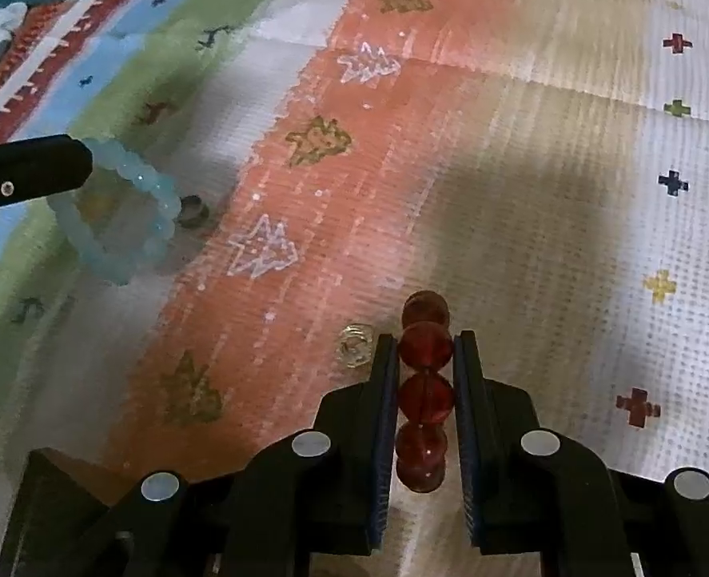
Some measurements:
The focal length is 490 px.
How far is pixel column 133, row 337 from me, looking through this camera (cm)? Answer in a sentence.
Pixel column 133, row 337 has a depth from the camera of 24.5 cm.
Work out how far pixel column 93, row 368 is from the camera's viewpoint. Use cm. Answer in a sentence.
The distance from the camera to pixel column 93, row 368 is 24.4 cm.
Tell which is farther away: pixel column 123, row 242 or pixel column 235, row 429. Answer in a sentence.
Between pixel column 235, row 429 and pixel column 123, row 242, the one that lies farther from the camera is pixel column 123, row 242.
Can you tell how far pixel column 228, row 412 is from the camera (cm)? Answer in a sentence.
The distance from the camera to pixel column 228, row 412 comes out to 21.8 cm.
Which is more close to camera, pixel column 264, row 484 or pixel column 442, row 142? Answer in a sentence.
Measured from the camera, the closer of pixel column 264, row 484 and pixel column 442, row 142 is pixel column 264, row 484.
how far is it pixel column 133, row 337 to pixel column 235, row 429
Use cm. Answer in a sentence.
Pixel column 133, row 337 and pixel column 235, row 429 are 8.0 cm apart.
